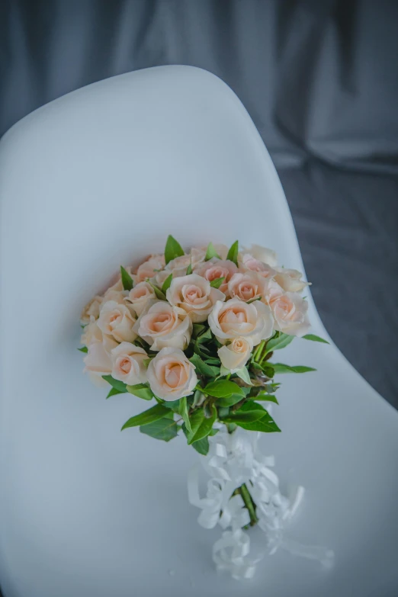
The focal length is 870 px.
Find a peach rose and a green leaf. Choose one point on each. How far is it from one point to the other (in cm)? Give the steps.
Peach rose: pixel (241, 321), depth ≈ 74.8 cm
Green leaf: pixel (147, 416), depth ≈ 81.2 cm
Gap across the image ≈ 12.4 cm
Depth gap = 81.2 − 74.8 = 6.4 cm
Total distance = √(gap across the image² + depth gap²) = √(12.4² + 6.4²) = 14.0 cm
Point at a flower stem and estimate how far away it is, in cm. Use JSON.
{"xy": [248, 503], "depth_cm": 94.5}
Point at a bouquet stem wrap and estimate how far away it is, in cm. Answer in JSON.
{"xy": [232, 503], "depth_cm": 90.2}
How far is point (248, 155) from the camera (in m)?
0.93
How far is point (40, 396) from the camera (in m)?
0.85
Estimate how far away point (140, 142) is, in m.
0.86
